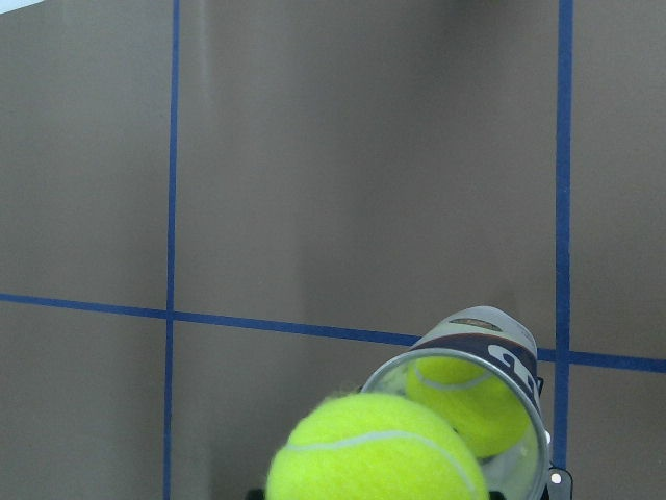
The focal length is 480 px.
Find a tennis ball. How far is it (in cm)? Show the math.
Position in the image: (366, 445)
Edge pixels: (284, 446), (465, 446)
Span in the image = 465 - 284 = 181 px
Physical span ≈ 5.5 cm
Depth = focal length × physical span / span in the image = 480 × 5.5 / 181 = 14.6 cm
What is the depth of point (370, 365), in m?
0.438
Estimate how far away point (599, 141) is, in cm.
36.0
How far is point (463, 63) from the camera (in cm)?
40.2
